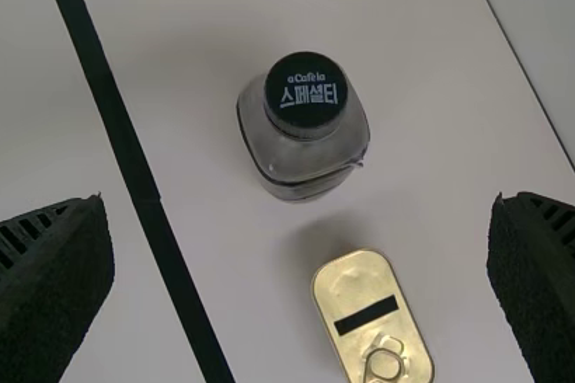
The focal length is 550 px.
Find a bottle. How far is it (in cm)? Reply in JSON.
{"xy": [300, 112], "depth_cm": 25.4}
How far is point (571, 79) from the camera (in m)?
0.41
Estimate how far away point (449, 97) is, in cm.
43.8
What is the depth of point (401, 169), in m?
0.42
